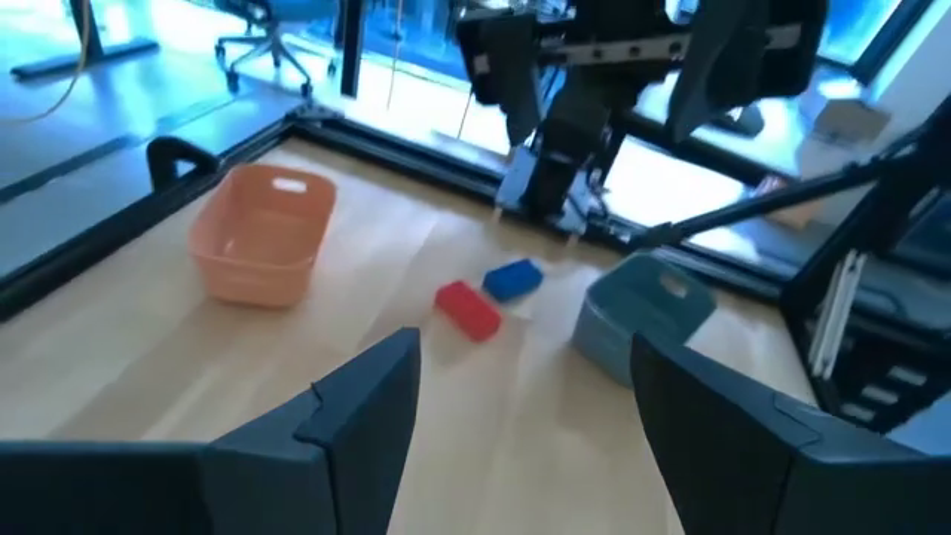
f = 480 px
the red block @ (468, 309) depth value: 475 mm
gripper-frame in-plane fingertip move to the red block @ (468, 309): Left: 23 mm, then down: 142 mm
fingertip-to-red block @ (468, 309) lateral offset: Left: 23 mm
